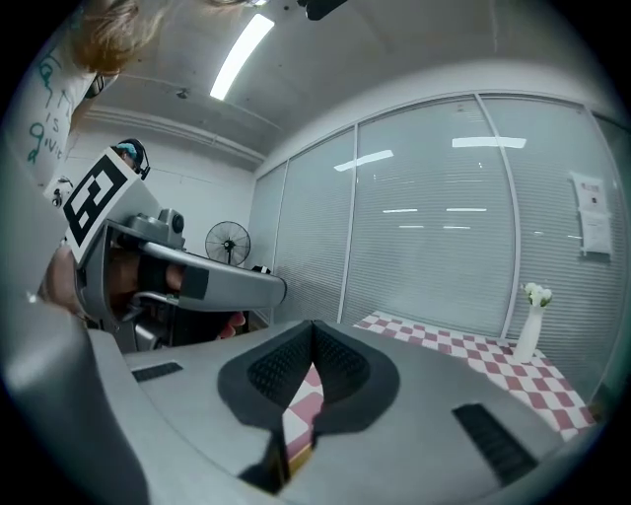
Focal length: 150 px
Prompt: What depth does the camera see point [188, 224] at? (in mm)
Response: 2017

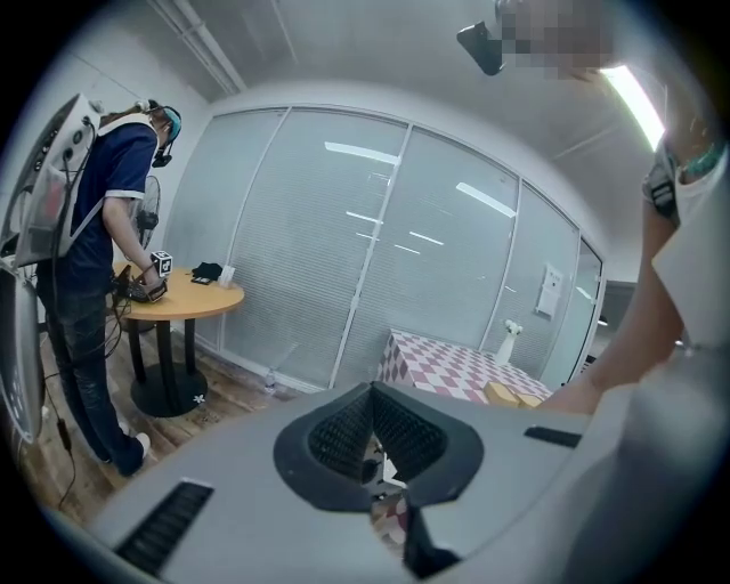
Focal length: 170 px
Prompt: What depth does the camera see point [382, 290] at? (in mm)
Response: 1189

